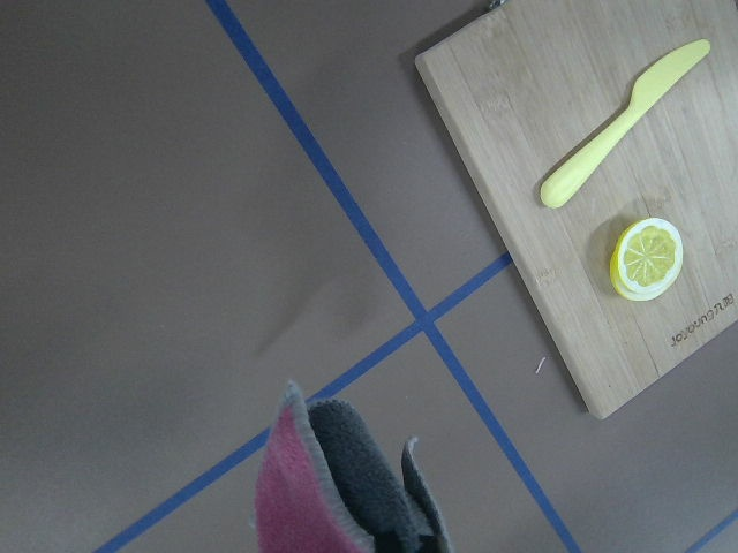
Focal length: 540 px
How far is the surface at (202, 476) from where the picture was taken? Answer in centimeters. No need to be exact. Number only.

38

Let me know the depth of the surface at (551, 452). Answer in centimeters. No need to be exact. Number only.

46

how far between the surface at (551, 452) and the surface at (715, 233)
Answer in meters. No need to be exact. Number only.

0.23

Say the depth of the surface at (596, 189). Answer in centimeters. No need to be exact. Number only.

40

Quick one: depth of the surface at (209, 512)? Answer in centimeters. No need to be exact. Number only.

39

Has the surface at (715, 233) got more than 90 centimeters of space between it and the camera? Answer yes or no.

no

